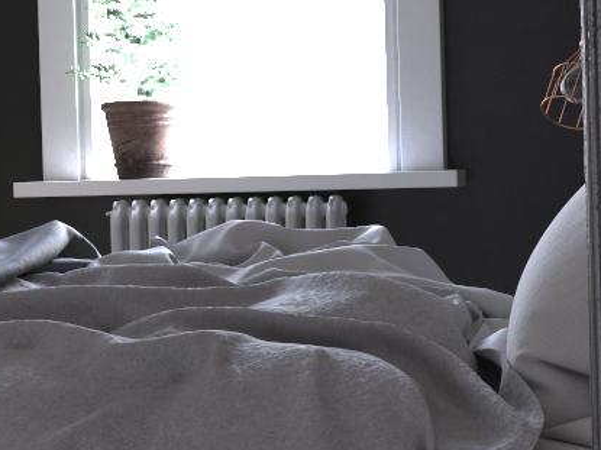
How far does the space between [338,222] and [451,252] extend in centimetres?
54

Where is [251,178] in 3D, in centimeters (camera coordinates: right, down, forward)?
(-21, -20, 546)

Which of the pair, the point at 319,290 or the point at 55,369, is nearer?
the point at 55,369

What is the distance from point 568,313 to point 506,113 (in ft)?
12.8

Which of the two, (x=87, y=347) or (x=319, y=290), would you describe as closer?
(x=87, y=347)

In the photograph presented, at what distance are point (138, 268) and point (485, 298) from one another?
68cm

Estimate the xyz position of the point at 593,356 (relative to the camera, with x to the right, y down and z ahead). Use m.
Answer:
(0.18, 0.08, 0.79)

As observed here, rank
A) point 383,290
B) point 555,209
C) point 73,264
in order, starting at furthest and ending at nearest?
point 555,209
point 73,264
point 383,290

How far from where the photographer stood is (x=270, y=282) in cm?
232

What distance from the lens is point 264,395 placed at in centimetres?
160

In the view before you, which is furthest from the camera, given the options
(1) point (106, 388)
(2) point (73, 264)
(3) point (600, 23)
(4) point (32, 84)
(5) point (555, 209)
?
(4) point (32, 84)

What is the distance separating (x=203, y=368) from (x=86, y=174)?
428 cm

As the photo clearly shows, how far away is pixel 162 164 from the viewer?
5613 millimetres

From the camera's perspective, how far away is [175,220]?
547cm

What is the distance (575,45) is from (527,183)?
61 centimetres

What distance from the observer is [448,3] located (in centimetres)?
552

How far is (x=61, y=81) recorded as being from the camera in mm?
5823

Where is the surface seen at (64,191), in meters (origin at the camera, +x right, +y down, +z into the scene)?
(-1.05, -0.15, 5.67)

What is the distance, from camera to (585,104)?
2.57 feet

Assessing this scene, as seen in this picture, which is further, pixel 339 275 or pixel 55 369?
pixel 339 275

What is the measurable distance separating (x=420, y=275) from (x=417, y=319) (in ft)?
2.09

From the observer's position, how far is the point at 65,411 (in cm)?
166

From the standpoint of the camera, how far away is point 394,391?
1.59m
